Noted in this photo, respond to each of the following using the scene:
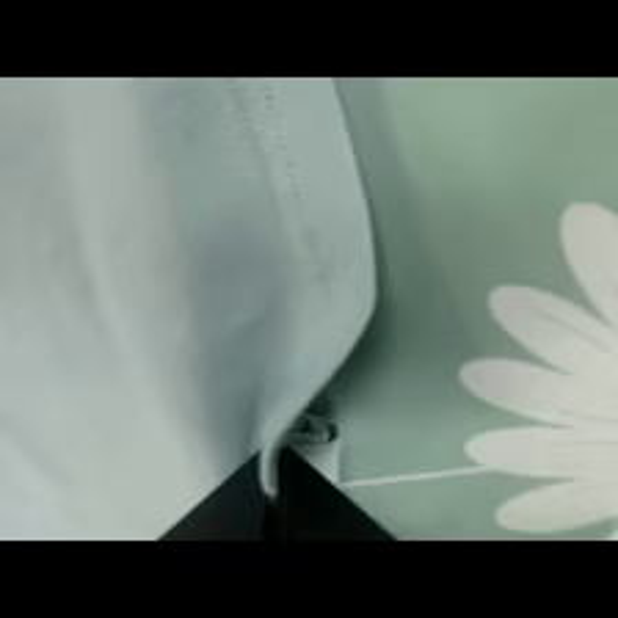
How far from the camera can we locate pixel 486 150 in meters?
0.126

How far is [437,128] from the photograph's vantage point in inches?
5.03

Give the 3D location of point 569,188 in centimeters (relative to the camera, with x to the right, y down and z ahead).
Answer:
(5.9, -3.0, 12.4)

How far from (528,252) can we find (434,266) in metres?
0.020

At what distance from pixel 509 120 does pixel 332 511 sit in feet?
0.298

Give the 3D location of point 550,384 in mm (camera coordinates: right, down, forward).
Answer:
(65, 9, 146)

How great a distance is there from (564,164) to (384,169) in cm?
3.5

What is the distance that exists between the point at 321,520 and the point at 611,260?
0.081 metres

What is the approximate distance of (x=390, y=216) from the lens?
0.468ft

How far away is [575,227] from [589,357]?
30 mm

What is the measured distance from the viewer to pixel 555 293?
136 mm

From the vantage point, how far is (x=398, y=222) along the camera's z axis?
14.2cm

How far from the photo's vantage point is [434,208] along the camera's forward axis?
13.6 centimetres

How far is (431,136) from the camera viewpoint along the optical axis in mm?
129

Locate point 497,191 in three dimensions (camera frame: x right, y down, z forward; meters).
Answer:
(0.047, -0.031, 0.129)

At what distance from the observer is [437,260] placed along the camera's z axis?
14.2cm

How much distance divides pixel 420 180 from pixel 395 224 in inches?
0.48

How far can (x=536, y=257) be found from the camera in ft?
0.439
